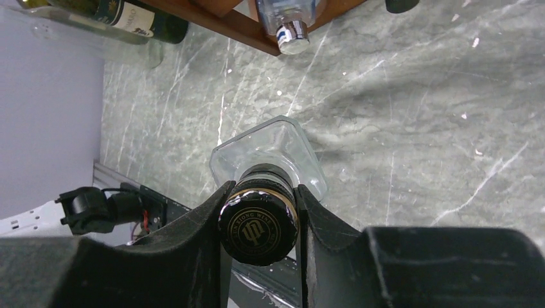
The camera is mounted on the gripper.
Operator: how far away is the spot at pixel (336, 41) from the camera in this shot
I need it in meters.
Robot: about 0.337 m
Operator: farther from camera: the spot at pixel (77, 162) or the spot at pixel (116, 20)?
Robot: the spot at pixel (77, 162)
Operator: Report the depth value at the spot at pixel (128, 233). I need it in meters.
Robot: about 0.666 m
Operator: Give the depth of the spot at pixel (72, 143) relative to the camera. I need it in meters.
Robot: about 0.753 m
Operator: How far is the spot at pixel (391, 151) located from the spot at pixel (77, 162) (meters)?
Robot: about 0.830 m
